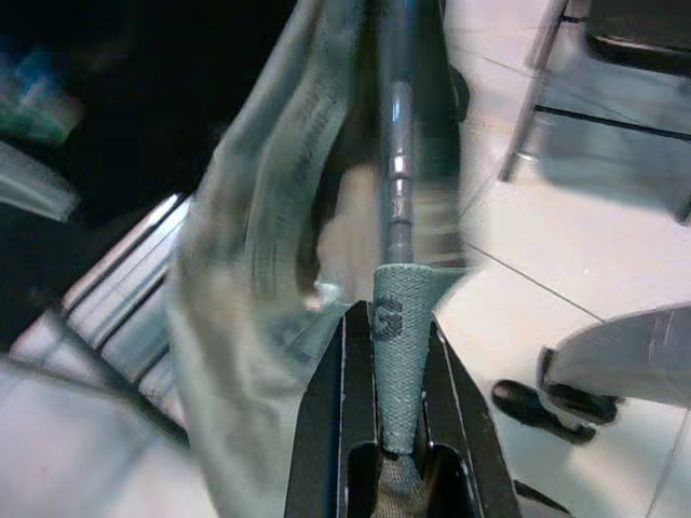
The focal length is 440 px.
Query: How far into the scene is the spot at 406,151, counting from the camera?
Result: 3.7 inches, roughly.
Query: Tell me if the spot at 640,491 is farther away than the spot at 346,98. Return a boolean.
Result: True
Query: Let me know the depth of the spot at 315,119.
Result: Somewhere near 5.8 inches.
